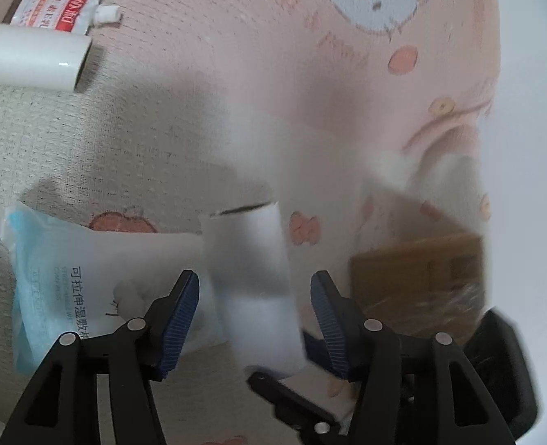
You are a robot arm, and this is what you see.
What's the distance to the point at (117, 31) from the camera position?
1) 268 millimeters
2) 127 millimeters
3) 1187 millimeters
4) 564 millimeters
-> 2
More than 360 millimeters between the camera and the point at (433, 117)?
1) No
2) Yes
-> 2
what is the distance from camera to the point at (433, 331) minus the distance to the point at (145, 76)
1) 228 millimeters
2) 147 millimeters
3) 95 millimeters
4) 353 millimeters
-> 3
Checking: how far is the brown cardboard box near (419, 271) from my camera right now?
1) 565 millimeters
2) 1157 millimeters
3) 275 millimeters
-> 3
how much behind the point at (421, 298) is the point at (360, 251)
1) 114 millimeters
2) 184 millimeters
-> 1
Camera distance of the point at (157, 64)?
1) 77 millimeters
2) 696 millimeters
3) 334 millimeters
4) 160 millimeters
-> 4
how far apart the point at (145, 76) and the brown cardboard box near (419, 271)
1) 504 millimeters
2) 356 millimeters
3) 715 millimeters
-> 2
